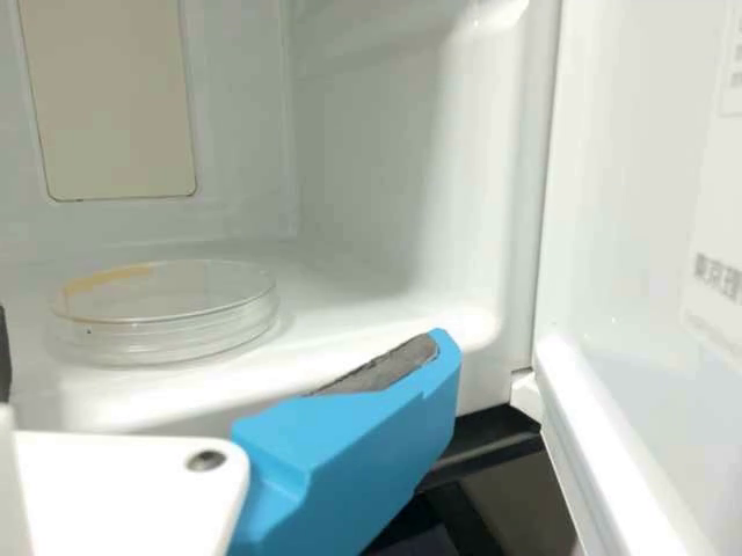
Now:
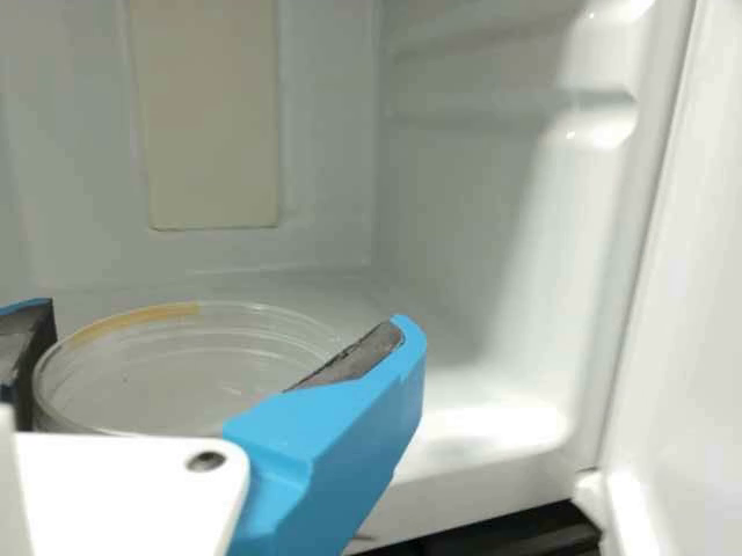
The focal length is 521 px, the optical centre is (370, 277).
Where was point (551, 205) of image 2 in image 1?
[462, 104]
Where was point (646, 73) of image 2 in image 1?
out of view
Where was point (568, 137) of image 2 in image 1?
[475, 25]
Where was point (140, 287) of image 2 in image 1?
[46, 265]
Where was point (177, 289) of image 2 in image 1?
[88, 263]
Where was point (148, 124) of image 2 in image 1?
[46, 86]
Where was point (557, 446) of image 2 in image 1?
[490, 343]
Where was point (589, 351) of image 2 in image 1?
[510, 242]
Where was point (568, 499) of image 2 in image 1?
[507, 403]
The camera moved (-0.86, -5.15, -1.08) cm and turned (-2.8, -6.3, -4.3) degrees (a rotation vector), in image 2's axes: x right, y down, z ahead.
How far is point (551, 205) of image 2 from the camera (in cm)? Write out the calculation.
In image 1: (462, 104)
Lens distortion: small
Without the rotation = (462, 104) rotated by (2.8, 6.3, 4.3) degrees = (539, 80)
Parallax in y = 80 − 205 = -125 px
Pixels from centre = 80 − 277 = -197 px
Depth = (focal length × move down − pixels from centre × move ahead) / parallax = (521 × (-5.15) − (-197) × (-1.08)) / (-125) = (-2683.15 − 212.76) / (-125) = -2895.91 / (-125) = 23.2 cm
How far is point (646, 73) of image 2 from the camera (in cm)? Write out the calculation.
In image 1: out of view, so can't triangulate
Depth by eye ≈ 19.0 cm
